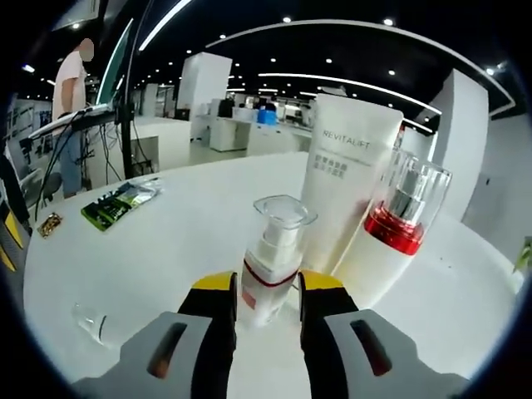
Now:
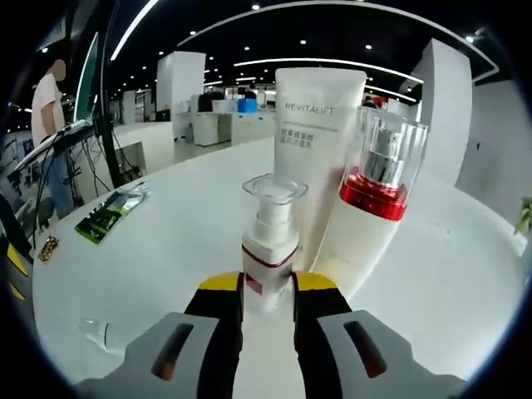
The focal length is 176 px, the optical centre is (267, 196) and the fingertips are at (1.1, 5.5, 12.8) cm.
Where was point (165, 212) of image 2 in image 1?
[176, 212]
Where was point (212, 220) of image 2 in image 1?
[222, 229]
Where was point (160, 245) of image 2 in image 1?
[168, 245]
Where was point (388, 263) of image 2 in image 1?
[398, 292]
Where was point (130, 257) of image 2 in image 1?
[136, 251]
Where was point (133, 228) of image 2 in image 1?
[142, 222]
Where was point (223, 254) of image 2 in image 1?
[228, 263]
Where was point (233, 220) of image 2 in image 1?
[241, 230]
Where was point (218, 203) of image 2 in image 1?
[230, 212]
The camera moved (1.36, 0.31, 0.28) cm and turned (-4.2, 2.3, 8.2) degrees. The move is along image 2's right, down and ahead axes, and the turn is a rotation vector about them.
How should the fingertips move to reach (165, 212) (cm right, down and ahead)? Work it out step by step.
Same point in image 1: (176, 212)
Lens distortion: too large to triangulate
Depth by eye ~ 25.7 cm
Right of the camera ~ -17.0 cm
Down from the camera ~ 2.7 cm
From the fingertips = (right, down, depth) - fingertips = (-17.0, 2.7, 25.7) - (1.1, 5.5, 12.8) = (-18.1, -2.8, 12.9) cm
Would closing now pinch that exact spot? no
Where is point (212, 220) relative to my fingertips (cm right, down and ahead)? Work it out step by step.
Same point in image 1: (222, 229)
Lens distortion: small
Corrected for the turn = (222, 229) rotated by (4.2, -2.3, -8.2) degrees = (219, 223)
Shift in x = 219 - 212 = 7 px, too small to triangulate
Depth by eye ~ 24.9 cm
Right of the camera ~ -8.1 cm
Down from the camera ~ 3.6 cm
From the fingertips = (right, down, depth) - fingertips = (-8.1, 3.6, 24.9) - (1.1, 5.5, 12.8) = (-9.2, -1.9, 12.1) cm
Would closing now pinch that exact spot? no
